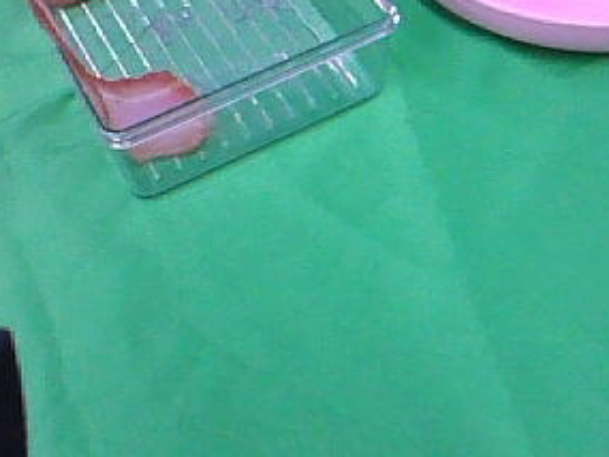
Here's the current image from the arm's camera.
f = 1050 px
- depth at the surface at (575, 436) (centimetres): 37.7
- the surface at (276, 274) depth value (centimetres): 42.3
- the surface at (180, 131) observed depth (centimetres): 43.1
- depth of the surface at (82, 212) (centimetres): 44.7
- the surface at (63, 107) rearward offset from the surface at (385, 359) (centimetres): 8.3
